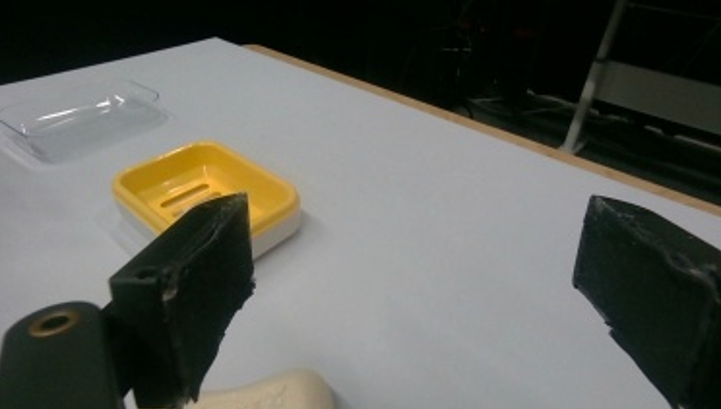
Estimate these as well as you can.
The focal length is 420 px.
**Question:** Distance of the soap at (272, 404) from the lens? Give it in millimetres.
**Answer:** 191 mm

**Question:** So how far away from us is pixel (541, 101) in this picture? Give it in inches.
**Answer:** 73.9 in

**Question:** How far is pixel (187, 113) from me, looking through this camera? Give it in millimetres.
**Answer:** 497 mm

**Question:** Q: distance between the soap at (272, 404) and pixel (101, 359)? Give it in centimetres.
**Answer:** 15.5 cm

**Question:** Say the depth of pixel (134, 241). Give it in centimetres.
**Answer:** 32.1 cm

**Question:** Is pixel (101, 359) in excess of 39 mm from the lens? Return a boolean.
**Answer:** True

